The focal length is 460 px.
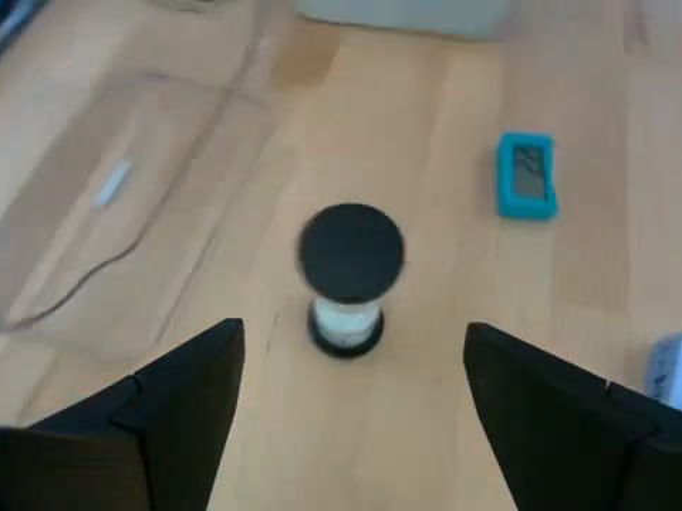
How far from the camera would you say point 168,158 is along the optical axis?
340mm

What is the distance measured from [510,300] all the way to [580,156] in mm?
134

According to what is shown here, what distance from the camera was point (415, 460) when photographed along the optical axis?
0.250 metres

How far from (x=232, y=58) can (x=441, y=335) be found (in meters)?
0.289

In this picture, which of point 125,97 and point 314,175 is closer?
point 314,175

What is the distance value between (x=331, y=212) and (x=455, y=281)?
0.126 metres

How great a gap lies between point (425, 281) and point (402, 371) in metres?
0.060

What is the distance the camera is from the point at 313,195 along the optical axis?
32.8 cm

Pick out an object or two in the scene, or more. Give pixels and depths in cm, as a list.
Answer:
- hourglass (348,277): 19.4 cm

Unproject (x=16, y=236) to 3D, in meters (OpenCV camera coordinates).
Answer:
(-0.228, -0.013, 0.305)

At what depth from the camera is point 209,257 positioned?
11.91 inches

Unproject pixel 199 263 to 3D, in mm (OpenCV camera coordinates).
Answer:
(-94, 5, 301)

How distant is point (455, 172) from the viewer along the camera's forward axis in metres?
0.341

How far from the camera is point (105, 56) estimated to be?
0.390 metres

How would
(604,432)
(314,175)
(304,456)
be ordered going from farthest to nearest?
1. (314,175)
2. (304,456)
3. (604,432)

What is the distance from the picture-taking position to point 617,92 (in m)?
0.381

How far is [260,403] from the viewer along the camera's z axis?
0.855 feet

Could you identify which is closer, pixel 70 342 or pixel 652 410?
pixel 652 410
